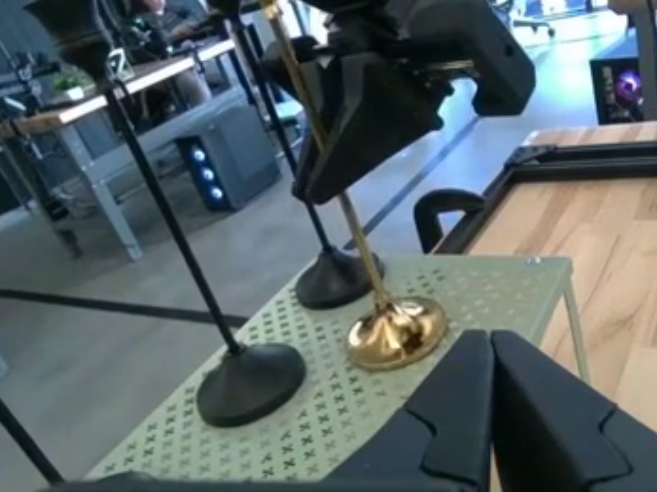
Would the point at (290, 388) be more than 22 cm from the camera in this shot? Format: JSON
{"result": true}

